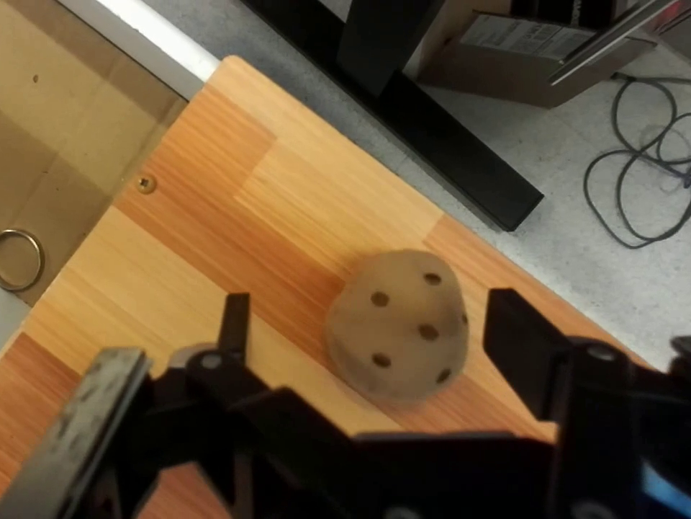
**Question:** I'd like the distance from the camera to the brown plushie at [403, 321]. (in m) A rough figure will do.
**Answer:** About 0.20 metres

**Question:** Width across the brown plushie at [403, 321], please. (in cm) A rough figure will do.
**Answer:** About 5 centimetres

